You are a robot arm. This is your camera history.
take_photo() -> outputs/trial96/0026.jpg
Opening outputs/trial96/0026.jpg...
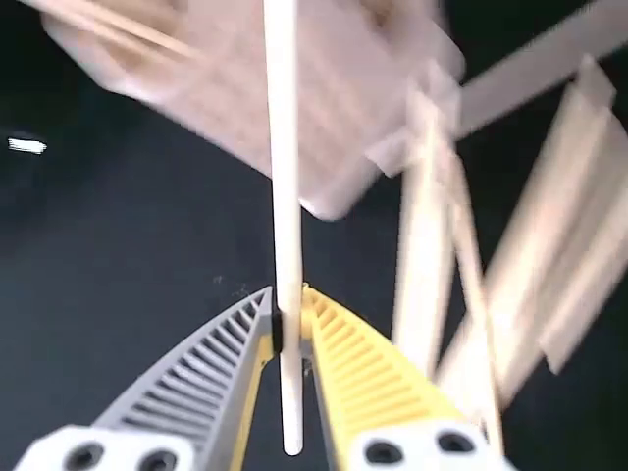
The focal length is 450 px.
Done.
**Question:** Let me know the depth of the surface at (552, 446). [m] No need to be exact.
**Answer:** 0.22

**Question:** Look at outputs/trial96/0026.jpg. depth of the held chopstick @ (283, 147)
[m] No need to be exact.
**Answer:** 0.10

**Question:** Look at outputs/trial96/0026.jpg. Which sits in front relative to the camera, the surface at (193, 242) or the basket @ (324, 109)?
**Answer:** basket @ (324, 109)

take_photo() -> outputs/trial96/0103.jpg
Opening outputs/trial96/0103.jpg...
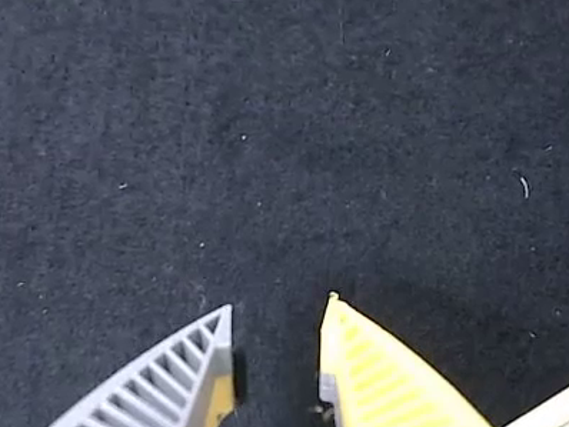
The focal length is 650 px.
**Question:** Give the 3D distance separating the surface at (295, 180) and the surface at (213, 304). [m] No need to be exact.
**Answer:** 0.03

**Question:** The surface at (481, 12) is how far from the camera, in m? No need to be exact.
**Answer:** 0.16

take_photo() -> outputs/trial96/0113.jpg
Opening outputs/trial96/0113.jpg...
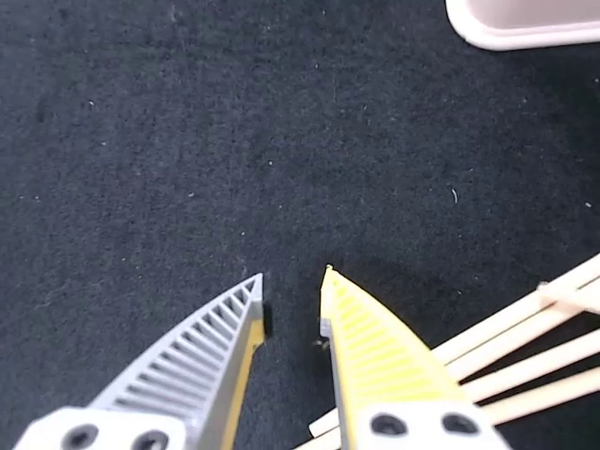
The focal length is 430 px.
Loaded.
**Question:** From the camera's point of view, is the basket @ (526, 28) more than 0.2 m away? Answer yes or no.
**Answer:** No.

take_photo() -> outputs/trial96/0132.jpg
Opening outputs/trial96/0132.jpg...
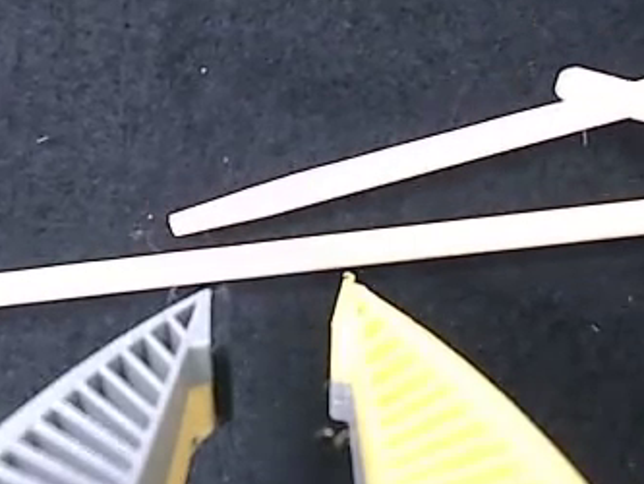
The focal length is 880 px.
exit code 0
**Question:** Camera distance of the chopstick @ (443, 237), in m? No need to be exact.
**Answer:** 0.15

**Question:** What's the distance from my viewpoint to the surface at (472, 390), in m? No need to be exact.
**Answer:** 0.10

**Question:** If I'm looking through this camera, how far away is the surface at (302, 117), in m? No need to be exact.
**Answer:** 0.15

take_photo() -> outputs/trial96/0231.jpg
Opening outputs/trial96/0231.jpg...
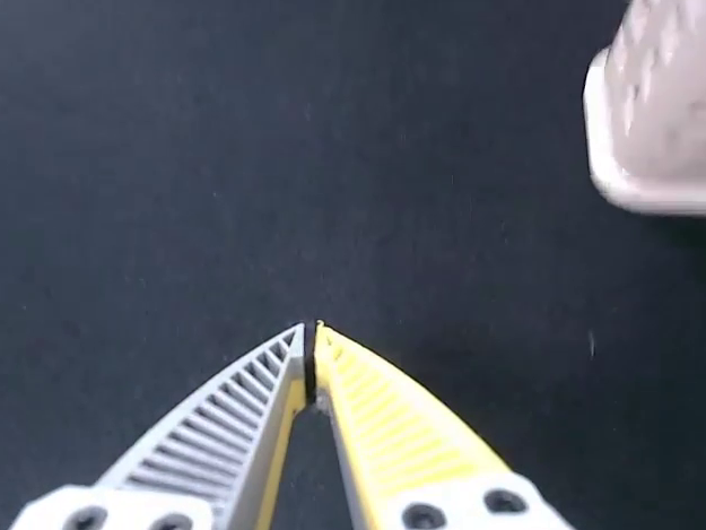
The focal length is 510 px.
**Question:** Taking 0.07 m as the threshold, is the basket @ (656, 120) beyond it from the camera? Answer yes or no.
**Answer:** Yes.

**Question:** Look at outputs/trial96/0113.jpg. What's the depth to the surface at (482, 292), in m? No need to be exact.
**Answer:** 0.14

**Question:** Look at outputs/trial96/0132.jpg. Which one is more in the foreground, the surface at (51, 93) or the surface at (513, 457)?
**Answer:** surface at (513, 457)

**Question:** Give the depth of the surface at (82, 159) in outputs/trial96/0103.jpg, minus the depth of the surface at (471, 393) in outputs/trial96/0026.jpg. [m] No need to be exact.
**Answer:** -0.08

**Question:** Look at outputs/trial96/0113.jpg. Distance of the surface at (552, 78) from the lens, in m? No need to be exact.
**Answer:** 0.15

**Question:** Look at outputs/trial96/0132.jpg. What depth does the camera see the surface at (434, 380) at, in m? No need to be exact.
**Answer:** 0.10

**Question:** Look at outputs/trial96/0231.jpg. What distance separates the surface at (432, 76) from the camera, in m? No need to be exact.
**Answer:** 0.21

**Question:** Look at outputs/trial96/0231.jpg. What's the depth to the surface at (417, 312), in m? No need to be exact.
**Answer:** 0.18

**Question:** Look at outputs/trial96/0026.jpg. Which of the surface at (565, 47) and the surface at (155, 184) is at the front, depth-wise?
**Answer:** surface at (565, 47)

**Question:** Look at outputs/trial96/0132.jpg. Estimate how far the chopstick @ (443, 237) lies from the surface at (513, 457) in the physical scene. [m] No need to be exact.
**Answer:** 0.06

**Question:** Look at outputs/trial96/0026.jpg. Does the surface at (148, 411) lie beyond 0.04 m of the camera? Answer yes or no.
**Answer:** Yes.

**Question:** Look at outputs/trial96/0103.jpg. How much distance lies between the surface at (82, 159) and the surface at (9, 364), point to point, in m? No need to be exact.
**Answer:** 0.05

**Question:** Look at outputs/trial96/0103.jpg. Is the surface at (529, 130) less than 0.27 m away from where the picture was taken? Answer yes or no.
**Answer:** Yes.

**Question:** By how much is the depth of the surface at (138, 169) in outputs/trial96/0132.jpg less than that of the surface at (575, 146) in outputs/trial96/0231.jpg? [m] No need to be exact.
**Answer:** 0.04

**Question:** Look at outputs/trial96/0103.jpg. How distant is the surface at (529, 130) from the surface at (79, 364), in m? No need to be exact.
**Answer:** 0.12

